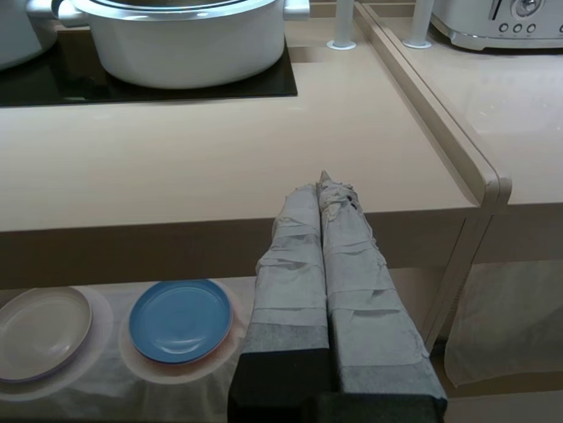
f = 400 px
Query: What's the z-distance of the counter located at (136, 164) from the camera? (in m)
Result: 0.465 meters
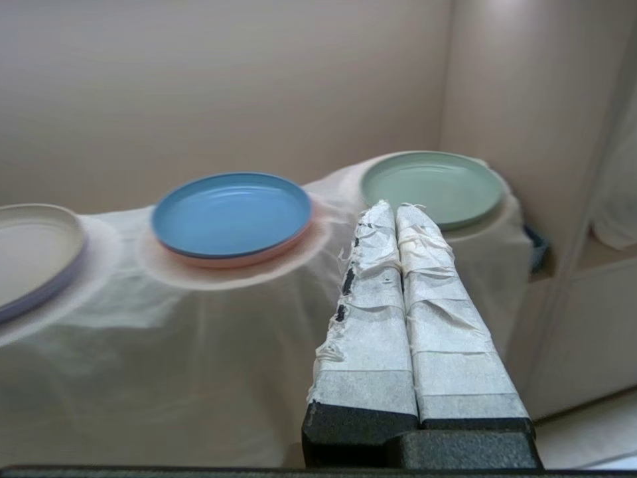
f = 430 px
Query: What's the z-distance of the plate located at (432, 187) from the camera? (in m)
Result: 0.623 meters
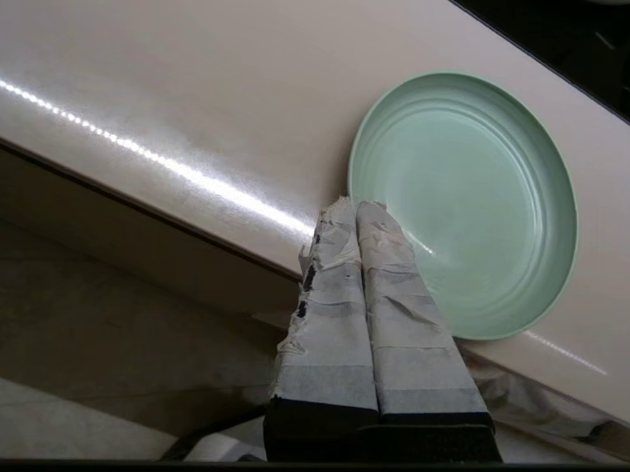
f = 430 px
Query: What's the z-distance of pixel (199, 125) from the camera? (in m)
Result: 0.275 meters
